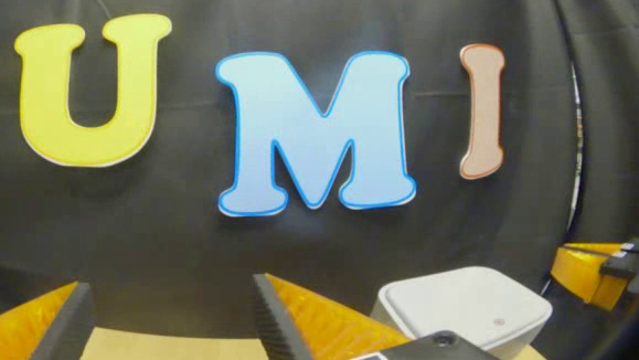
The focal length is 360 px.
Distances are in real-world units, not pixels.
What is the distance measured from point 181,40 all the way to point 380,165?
16.70 inches

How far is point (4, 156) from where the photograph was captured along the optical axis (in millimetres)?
491

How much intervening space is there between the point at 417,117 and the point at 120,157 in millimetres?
528

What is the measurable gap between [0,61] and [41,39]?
0.403ft

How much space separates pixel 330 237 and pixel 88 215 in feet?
1.463

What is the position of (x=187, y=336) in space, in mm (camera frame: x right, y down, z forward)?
(-232, 379, 640)

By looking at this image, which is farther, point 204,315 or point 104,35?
point 204,315

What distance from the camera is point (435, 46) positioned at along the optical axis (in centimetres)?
60.1

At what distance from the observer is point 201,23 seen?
53.7cm

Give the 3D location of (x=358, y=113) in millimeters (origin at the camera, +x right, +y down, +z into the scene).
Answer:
(69, -121, 589)

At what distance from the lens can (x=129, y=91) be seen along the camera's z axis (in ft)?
1.711

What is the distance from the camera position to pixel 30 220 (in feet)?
1.728

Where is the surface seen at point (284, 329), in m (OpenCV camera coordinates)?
(-0.007, 0.057, 0.112)

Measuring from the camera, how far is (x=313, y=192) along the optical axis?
600 mm

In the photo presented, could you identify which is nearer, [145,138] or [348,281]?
[145,138]

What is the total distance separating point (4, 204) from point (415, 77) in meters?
0.854

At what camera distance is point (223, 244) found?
605 millimetres

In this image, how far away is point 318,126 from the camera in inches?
22.93

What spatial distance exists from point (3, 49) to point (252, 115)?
1.820 ft

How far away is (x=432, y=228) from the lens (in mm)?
630
